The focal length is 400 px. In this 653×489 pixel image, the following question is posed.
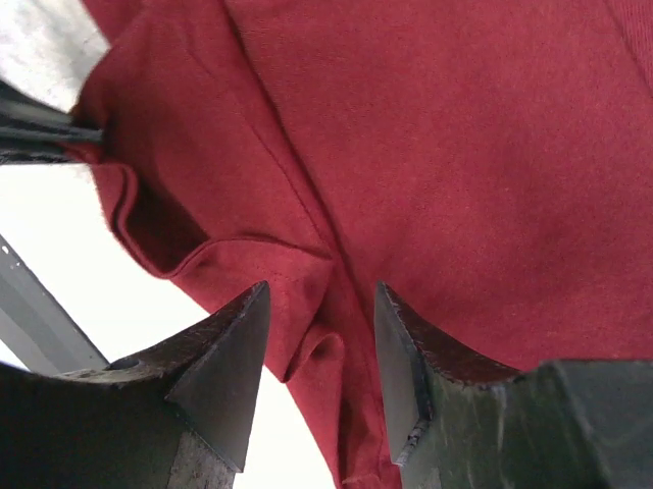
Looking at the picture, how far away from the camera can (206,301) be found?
7.55 inches

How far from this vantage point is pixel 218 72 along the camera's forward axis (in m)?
0.15

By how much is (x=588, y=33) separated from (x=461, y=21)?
35 millimetres

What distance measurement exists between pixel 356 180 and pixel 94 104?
11.8 cm

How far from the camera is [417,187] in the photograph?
0.513ft

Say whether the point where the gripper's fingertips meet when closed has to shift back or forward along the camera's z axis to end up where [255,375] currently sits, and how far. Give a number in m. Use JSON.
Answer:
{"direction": "back", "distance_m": 0.024}

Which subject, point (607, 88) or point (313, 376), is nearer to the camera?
point (607, 88)

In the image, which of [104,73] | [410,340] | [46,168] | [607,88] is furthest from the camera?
[46,168]

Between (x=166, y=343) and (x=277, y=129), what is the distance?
0.328 feet

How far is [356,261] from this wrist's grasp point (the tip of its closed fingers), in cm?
3.7

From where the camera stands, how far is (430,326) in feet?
0.33

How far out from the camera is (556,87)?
122mm

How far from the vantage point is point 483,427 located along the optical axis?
49 millimetres

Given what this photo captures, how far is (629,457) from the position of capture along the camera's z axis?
29 millimetres

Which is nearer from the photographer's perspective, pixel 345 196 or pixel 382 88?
pixel 382 88

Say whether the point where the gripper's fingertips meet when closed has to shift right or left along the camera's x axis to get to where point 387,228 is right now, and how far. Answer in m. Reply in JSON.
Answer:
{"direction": "right", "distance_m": 0.027}

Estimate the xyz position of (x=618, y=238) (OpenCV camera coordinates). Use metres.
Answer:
(0.098, -0.001, 0.136)

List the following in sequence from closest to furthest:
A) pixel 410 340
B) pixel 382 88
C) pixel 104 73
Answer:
pixel 410 340
pixel 382 88
pixel 104 73

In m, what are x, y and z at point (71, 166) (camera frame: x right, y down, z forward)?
(-0.152, -0.044, 0.229)

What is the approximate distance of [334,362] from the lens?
192 millimetres

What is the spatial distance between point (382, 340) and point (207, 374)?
0.189 ft

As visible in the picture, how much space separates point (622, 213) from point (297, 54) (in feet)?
0.41

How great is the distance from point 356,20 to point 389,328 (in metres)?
0.10

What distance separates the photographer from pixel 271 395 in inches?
10.45

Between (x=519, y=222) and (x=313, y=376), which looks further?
(x=313, y=376)

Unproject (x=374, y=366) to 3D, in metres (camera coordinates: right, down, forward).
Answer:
(0.020, 0.062, 0.201)

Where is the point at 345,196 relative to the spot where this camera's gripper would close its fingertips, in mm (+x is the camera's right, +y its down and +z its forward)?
(10, -38, 20)
